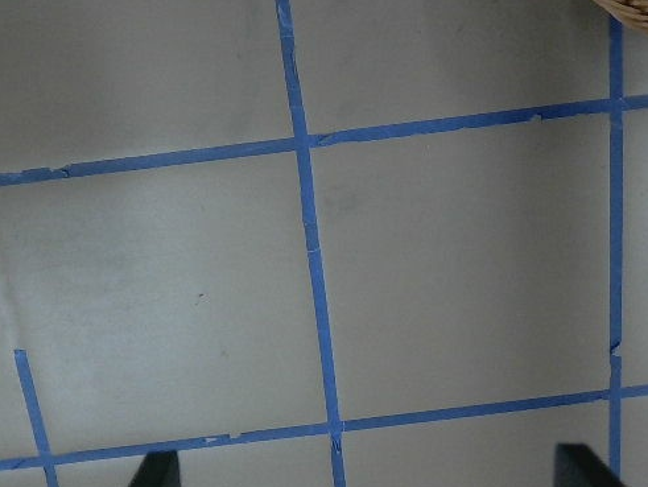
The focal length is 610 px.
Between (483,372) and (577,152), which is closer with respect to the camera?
(577,152)

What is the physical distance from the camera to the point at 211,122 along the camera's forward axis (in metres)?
0.450

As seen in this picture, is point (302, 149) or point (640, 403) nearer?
point (302, 149)

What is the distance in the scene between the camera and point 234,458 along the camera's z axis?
0.522m

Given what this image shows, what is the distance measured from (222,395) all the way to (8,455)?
0.626ft

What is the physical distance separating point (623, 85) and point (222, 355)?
371mm

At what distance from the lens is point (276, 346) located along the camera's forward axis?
498mm

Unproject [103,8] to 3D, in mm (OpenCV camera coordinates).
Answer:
(-155, -165, 427)

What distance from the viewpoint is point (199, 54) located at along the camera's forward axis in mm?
438

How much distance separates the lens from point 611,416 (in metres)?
0.525

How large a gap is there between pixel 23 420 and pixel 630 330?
50.8 centimetres

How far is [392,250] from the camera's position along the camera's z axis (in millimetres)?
480

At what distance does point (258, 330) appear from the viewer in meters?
0.494

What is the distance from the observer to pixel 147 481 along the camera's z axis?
12.9 cm

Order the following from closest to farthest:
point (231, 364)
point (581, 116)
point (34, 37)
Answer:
point (34, 37) < point (581, 116) < point (231, 364)

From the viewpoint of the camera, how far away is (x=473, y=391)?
0.515m

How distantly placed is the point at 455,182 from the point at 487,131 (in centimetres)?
4.4

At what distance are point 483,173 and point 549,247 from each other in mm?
81

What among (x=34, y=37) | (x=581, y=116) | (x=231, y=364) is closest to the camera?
(x=34, y=37)

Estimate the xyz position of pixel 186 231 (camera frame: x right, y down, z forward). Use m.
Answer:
(-0.106, -0.009, 0.470)

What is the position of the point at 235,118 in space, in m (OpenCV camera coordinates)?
(-0.065, -0.092, 0.450)

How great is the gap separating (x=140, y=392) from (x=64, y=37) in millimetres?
281

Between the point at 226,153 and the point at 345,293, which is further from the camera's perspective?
the point at 345,293
